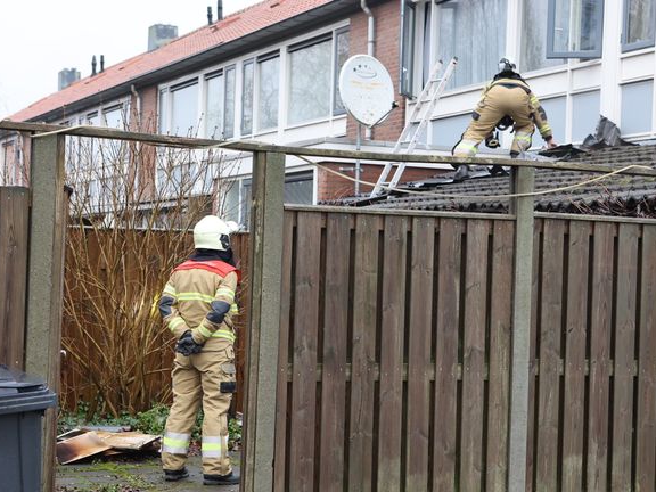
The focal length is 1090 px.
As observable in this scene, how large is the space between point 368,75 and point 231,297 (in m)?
6.22

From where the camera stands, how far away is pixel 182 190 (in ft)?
33.7

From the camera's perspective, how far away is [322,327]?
6033 millimetres

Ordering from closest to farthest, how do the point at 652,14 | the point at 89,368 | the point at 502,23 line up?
the point at 89,368
the point at 652,14
the point at 502,23

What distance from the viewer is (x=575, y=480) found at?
657cm

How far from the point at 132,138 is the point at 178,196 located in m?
4.74

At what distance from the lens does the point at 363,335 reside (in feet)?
20.0

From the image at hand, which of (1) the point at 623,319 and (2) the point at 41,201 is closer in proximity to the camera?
(2) the point at 41,201

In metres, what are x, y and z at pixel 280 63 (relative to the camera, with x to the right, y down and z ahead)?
(-0.84, -3.26, 19.53)

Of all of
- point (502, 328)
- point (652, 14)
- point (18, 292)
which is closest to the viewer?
point (18, 292)

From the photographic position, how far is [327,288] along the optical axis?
6024 millimetres

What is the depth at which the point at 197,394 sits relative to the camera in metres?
7.56

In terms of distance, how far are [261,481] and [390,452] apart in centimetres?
76

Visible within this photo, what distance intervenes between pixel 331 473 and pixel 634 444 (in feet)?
6.74

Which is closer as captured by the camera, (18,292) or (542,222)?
(18,292)

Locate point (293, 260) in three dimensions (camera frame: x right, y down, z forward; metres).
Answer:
(-0.19, 0.08, 5.96)

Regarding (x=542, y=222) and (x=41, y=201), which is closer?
(x=41, y=201)

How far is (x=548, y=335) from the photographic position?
21.3 ft

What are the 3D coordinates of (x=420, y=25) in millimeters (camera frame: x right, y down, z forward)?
(1390, -3301, 16317)

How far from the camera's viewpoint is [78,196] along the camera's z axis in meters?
10.1

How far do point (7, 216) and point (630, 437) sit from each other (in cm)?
393

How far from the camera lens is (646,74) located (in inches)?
488

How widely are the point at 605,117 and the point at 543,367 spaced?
6812 mm
